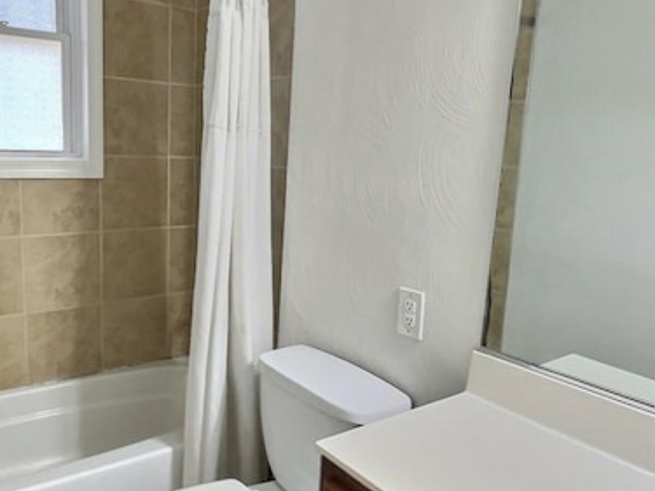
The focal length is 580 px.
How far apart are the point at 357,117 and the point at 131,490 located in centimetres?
134

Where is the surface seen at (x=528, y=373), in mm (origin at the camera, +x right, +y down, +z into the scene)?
(421, 272, 1291)

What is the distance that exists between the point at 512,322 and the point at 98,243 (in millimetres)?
1670

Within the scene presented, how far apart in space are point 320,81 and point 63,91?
3.69 feet

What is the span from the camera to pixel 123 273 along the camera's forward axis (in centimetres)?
241

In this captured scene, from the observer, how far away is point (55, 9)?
2.11 m

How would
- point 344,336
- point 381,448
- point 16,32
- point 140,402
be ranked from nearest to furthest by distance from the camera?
1. point 381,448
2. point 344,336
3. point 16,32
4. point 140,402

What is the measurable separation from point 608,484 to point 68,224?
1.97 m

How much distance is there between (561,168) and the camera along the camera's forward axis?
1271 millimetres

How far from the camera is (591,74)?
1.23 metres

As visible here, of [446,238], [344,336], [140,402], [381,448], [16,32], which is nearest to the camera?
[381,448]

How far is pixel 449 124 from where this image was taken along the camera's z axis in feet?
4.64

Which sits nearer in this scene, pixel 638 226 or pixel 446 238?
pixel 638 226

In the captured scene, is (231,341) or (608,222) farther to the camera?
(231,341)

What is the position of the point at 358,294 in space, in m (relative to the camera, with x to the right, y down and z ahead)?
(0.08, 0.14, 1.66)

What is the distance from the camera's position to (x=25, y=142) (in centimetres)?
212

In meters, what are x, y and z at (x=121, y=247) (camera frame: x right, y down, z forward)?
(-0.88, 0.01, 2.38)

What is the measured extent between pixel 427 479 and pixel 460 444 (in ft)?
0.53

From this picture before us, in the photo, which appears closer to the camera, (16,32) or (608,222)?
(608,222)

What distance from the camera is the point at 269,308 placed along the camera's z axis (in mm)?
1844

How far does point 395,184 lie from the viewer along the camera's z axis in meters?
1.53

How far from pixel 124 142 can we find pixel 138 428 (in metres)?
1.23

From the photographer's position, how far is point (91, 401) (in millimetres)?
2328
